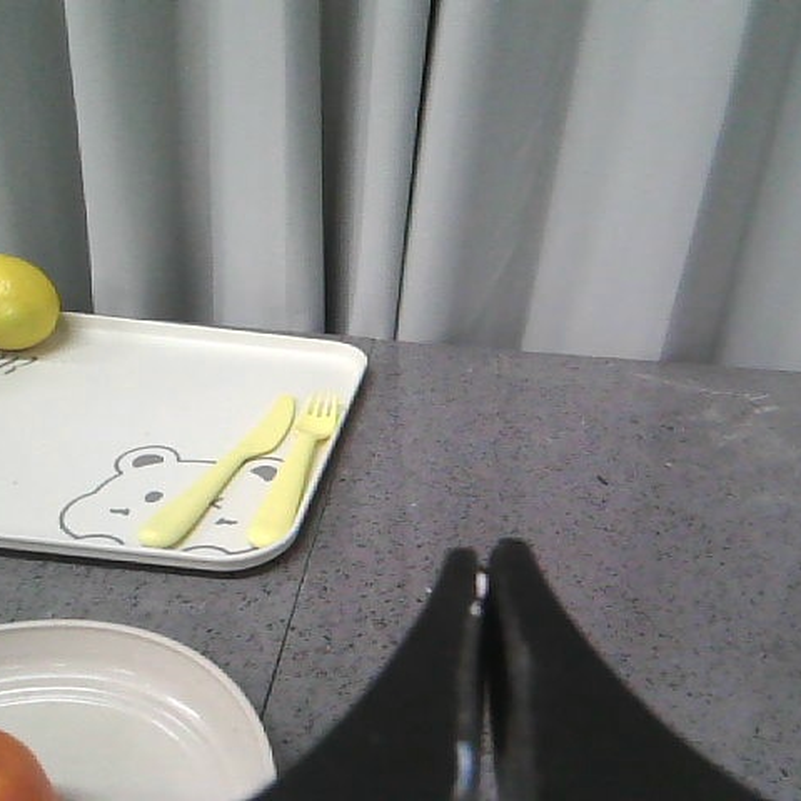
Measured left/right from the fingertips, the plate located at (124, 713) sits 14.6 centimetres to the left.
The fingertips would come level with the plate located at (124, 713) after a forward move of 16.4 centimetres.
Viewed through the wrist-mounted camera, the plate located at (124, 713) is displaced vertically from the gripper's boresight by 16.9 centimetres down.
